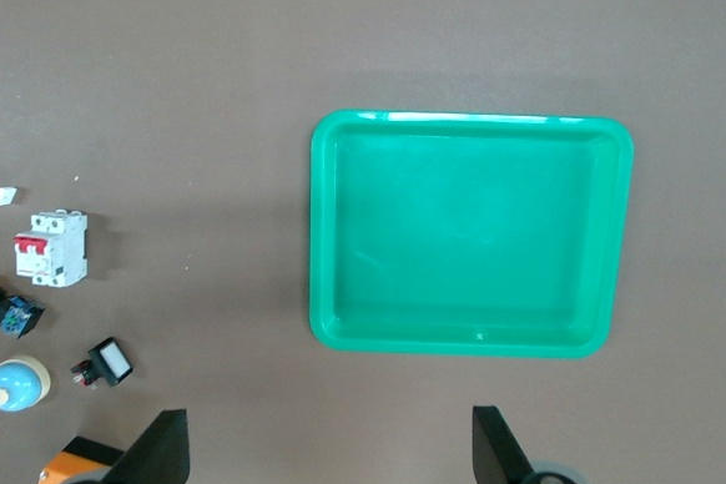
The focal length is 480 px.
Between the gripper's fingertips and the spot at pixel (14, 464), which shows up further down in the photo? The spot at pixel (14, 464) is further down in the photo.
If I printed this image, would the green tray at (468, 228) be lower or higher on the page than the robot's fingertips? In the image, the green tray at (468, 228) appears higher than the robot's fingertips.
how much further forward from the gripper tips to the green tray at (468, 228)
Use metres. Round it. 0.38 metres or so.
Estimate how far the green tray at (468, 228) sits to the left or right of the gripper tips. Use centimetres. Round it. Probably 13 centimetres right.
